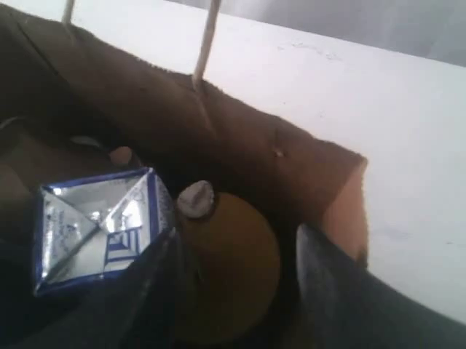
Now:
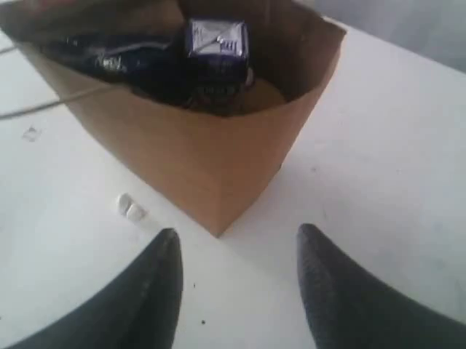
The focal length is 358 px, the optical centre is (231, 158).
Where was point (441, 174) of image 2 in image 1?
out of view
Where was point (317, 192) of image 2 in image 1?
hidden
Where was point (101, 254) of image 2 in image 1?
out of view
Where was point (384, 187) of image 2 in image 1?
[432, 270]
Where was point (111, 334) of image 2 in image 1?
on the gripper
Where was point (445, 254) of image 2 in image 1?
out of view
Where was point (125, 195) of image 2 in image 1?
out of view
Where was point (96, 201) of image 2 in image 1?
out of view
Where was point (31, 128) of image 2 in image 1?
out of view
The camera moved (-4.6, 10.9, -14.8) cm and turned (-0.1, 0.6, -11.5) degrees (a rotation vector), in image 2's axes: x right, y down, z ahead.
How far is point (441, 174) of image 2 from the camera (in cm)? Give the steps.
Match in image 1: out of view, so can't triangulate
Estimated depth ≈ 53.3 cm
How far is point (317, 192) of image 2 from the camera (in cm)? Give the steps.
Match in image 1: hidden, so can't triangulate
Estimated depth ≈ 50.7 cm
